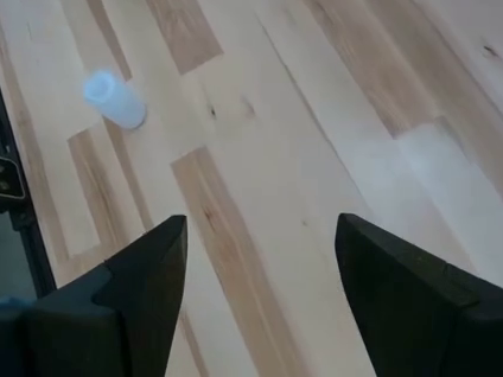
How deep is the bottle at 108,93 relative to the fingertips, in the gripper's pointing direction? Roughly is fine. Answer in a sentence.
The approach depth from the fingertips to the bottle at 108,93 is about 22 cm.
From the wrist camera, does the bottle at 108,93 show up left or right of the gripper? Answer in a sentence.
To line up with the bottle at 108,93, the gripper must shift left.
